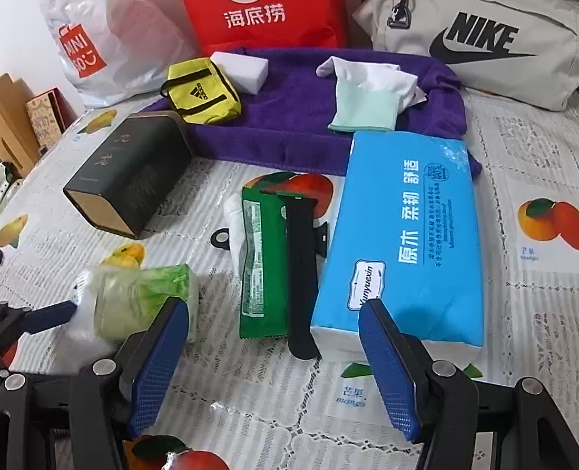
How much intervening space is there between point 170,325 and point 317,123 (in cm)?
28.8

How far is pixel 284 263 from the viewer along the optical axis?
0.23 metres

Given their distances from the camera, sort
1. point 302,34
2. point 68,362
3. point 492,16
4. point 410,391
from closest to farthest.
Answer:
point 410,391, point 68,362, point 492,16, point 302,34

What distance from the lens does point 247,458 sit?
0.513ft

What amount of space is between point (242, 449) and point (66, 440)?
5.49 inches

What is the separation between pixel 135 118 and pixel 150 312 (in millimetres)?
225

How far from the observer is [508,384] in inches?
5.97

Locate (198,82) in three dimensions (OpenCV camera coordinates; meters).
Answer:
(-0.111, -0.187, 0.356)

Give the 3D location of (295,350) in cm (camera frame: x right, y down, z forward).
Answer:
(0.4, 7.1, 18.9)

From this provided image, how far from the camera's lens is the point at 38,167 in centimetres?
42.5

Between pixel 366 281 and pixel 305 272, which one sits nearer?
pixel 366 281

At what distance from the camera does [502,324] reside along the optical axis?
17.7cm

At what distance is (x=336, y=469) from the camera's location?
0.14m

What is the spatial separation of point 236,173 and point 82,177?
152 mm

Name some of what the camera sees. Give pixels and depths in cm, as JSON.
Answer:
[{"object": "blue tissue pack", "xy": [410, 241], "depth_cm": 16.3}, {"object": "worktop", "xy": [547, 157], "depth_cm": 25.7}, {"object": "tin box", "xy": [130, 173], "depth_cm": 25.5}, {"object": "purple towel", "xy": [299, 110], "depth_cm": 35.7}, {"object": "green pack", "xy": [141, 294], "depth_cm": 19.8}]

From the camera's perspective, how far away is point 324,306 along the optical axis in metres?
0.15

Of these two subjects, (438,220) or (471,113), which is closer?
(438,220)

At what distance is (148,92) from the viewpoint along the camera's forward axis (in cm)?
49.1
